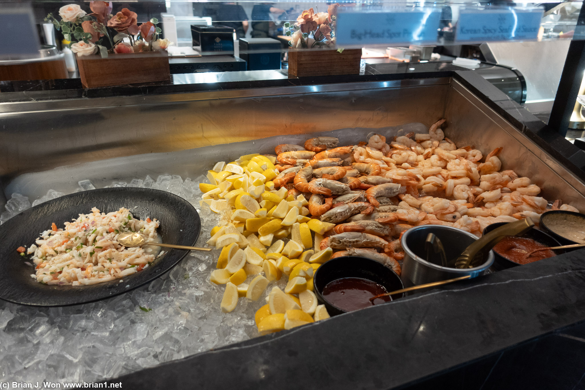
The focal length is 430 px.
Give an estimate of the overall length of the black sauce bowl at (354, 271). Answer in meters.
0.144
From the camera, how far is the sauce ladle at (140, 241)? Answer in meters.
0.832
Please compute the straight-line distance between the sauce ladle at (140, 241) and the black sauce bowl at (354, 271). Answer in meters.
0.410
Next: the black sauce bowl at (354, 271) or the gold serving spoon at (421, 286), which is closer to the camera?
gold serving spoon
